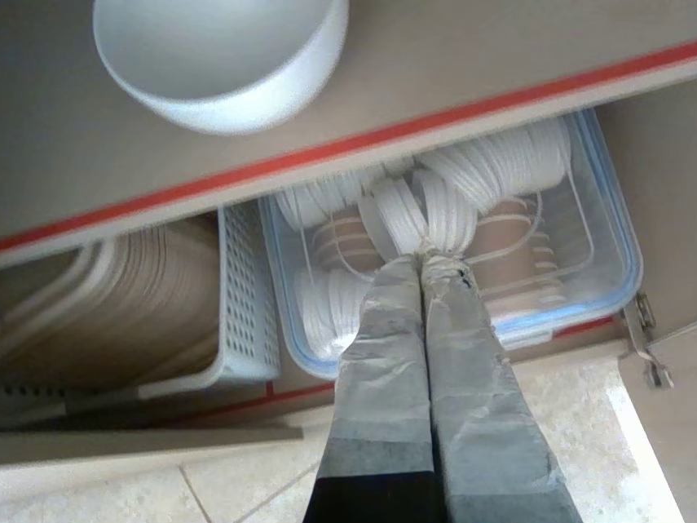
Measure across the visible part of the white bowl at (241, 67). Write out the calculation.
Actual size: about 10.0 cm
Opposite edges: (106, 67), (333, 67)
Size in pixels = 333 - 106 = 227 px
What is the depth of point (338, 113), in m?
0.270
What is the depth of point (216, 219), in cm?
55.4
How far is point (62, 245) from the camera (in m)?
0.292
